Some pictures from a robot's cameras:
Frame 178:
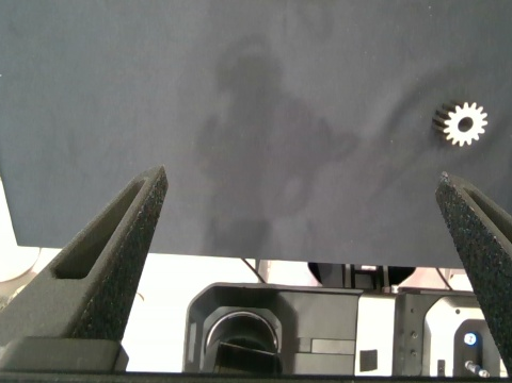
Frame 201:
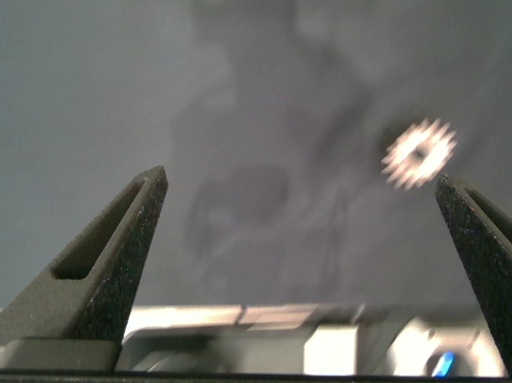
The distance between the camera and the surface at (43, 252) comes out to 29.5 cm.
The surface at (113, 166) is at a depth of 25.8 cm.
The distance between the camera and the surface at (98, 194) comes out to 26.9 cm.
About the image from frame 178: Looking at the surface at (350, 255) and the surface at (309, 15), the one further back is the surface at (350, 255).
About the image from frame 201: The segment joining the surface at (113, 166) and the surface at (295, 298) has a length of 19.8 cm.
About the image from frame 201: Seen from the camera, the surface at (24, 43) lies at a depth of 21.7 cm.
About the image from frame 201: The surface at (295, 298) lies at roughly 32.8 cm from the camera.
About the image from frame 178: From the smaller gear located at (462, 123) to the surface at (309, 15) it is 18.3 cm.
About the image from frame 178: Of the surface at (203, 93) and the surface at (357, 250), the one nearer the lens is the surface at (203, 93).
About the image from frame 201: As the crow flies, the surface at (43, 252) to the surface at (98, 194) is 7.9 cm.
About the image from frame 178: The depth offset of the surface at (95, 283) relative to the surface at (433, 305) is -41.2 cm.
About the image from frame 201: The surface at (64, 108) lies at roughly 23.7 cm from the camera.
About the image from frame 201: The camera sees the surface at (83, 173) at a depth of 26.1 cm.
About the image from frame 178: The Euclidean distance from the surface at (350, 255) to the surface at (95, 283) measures 36.4 cm.
